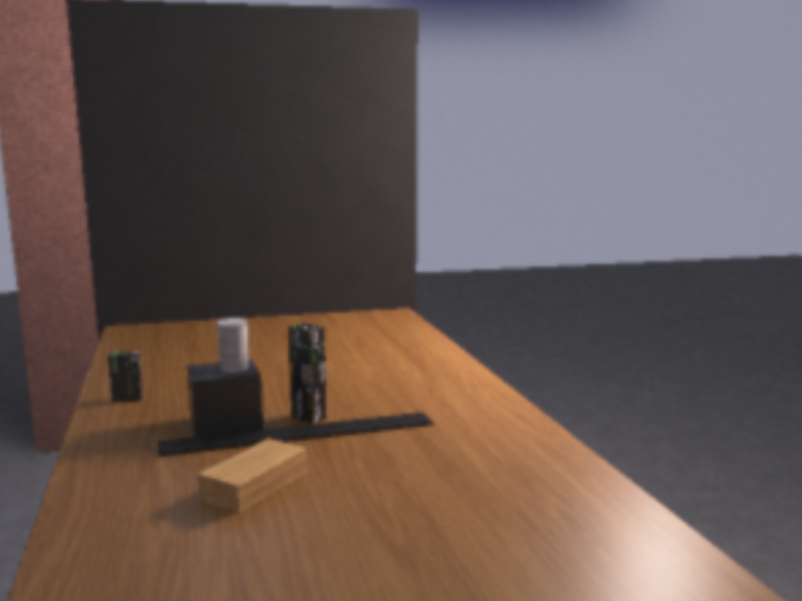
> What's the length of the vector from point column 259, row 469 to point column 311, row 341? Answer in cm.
18.7
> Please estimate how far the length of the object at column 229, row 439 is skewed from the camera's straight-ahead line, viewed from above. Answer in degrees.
72
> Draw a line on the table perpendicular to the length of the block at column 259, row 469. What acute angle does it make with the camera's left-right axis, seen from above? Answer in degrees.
31
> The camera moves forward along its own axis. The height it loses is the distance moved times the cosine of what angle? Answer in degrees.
78
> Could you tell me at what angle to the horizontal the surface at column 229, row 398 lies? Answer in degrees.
90
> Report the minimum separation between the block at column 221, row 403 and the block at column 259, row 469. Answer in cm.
8.9
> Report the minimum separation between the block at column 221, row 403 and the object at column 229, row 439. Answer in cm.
0.9
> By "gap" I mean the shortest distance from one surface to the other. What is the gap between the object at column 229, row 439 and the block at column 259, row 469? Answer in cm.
4.6
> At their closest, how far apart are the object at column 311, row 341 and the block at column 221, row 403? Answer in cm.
3.4
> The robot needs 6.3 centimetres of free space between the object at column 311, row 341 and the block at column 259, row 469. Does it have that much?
yes
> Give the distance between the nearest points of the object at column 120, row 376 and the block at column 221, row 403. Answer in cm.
8.8
